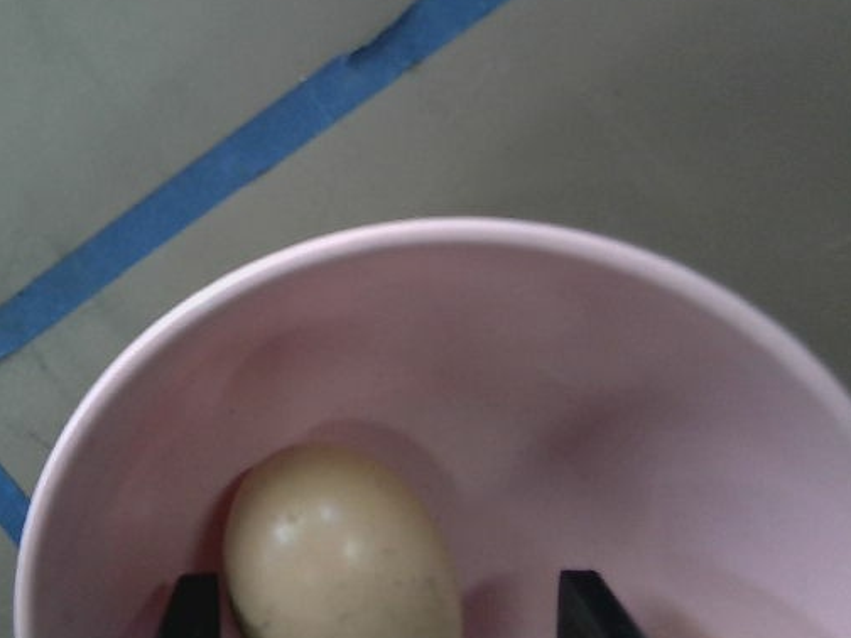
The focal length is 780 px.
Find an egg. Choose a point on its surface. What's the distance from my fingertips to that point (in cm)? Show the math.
Where the fingertips would meet: pixel (385, 608), depth ≈ 16.0 cm
Egg: pixel (338, 562), depth ≈ 13.7 cm
Ahead = object depth - fingertip depth = 13.7 - 16.0 = -2.3 cm
Right of the fingertips ≈ -1.0 cm
Down from the fingertips ≈ -1.7 cm
Distance = sqrt(ahead^2 + right^2 + down^2) = sqrt((-2.3)^2 + (-1.0)^2 + (-1.7)^2) = 3.0 cm
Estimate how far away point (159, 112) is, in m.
0.16
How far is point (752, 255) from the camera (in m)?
0.15
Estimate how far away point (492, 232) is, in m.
0.10
